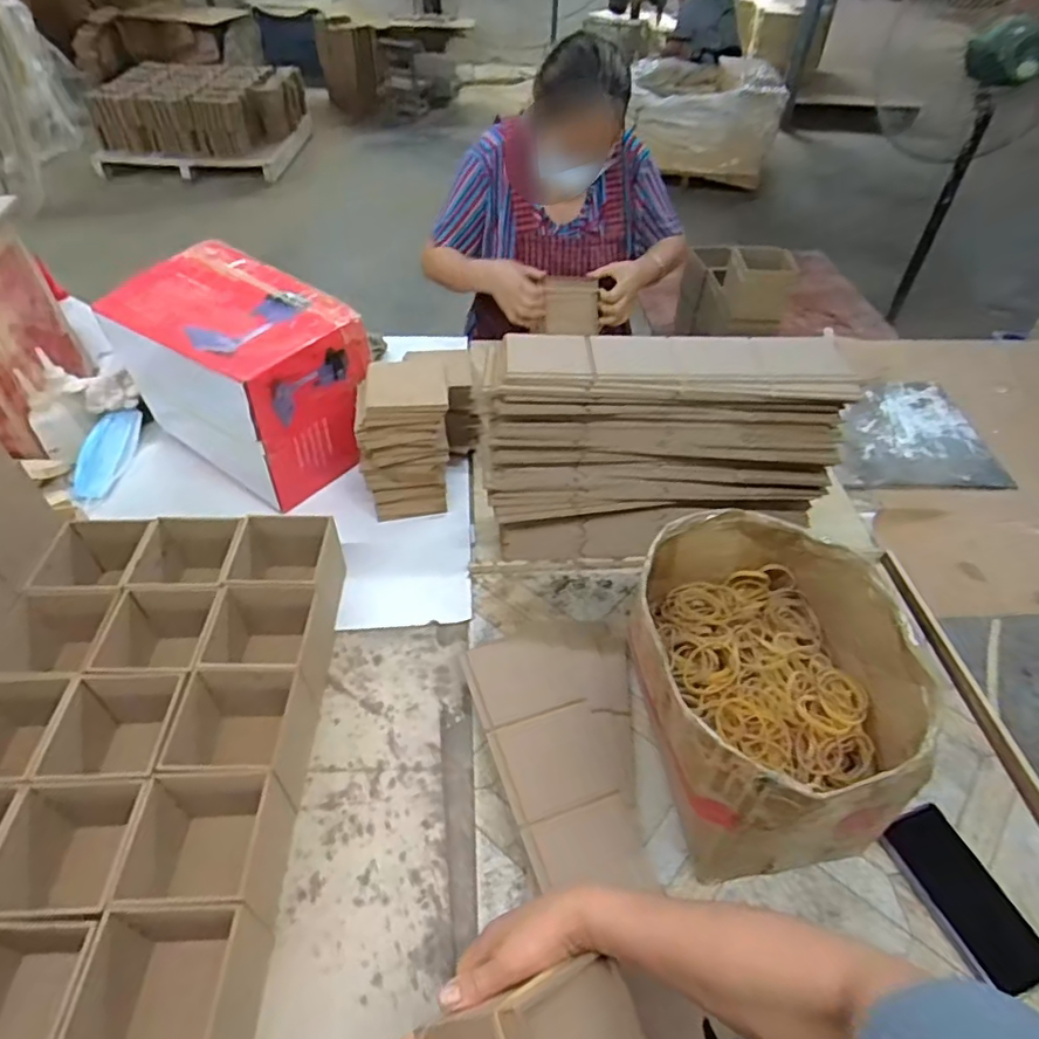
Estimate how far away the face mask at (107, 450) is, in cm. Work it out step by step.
Opposite edges: (136, 408), (77, 501)
Physical size: about 17.6 cm
Size in the image = sqrt((136 - 77)^2 + (501 - 408)^2) = 110 px
Focal length: about 660 px
Depth = focal length * physical size / size in the image = 660 * 17.6 / 110 = 105.6 cm
